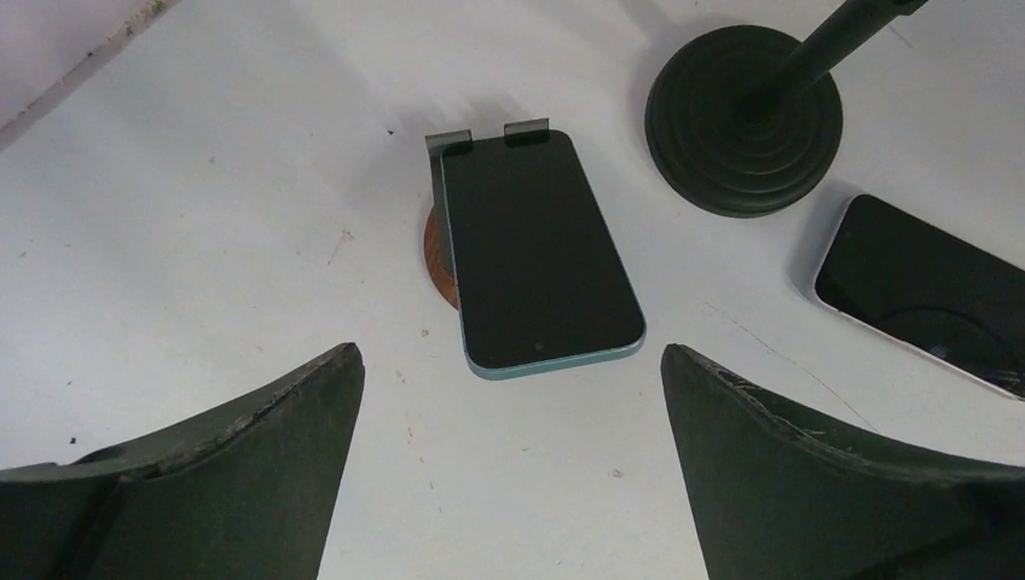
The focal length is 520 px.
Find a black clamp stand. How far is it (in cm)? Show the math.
Location: (745, 111)
Endpoints: (699, 37), (841, 120)
Apparent size = √((841 - 699)² + (120 - 37)²) = 164 px
True size ≈ 9.5 cm
Distance from the camera = focal length · true size / apparent size = 520 · 9.5 / 164 = 30.1 cm
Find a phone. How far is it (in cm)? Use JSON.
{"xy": [549, 308], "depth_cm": 20.8}
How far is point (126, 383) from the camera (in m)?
0.29
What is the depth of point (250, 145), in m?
0.30
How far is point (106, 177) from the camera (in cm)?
30.1
